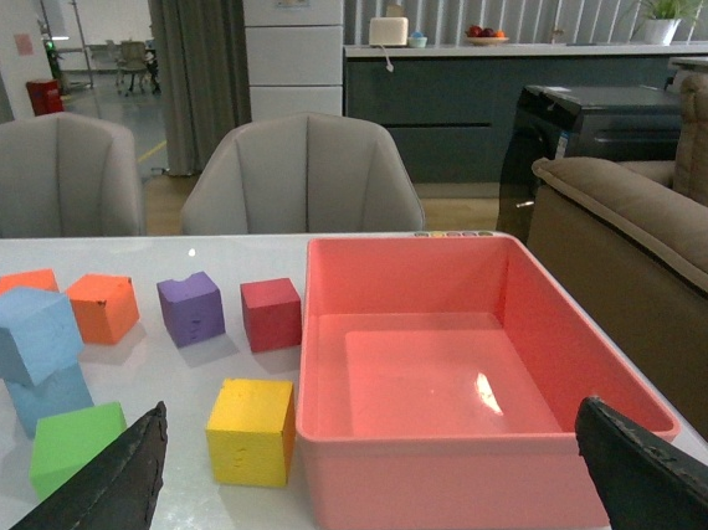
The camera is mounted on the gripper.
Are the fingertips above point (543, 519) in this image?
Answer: Yes.
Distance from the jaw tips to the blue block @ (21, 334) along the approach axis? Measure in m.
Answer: 0.25m or so.
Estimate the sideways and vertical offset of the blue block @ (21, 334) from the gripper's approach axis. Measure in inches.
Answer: It's 9in left and 6in down.
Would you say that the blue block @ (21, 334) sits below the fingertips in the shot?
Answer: No.
